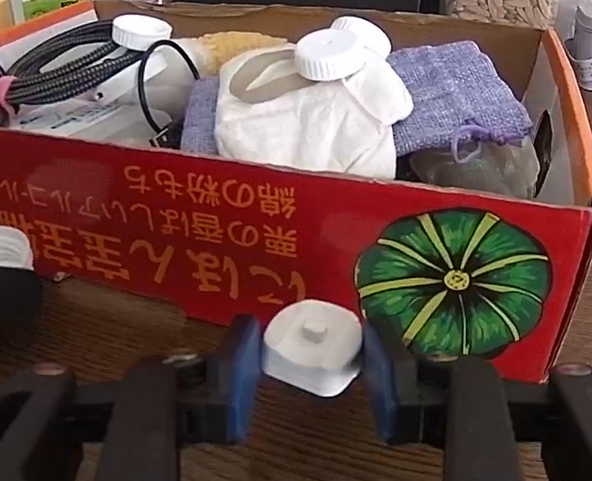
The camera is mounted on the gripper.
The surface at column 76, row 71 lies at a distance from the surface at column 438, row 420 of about 25.0 cm.
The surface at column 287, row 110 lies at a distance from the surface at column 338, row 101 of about 2.2 cm.
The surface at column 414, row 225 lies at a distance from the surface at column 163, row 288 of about 9.8 cm.
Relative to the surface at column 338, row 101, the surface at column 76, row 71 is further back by 4.0 cm.
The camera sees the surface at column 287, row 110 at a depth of 24.5 cm.
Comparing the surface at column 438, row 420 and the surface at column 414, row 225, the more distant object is the surface at column 414, row 225.
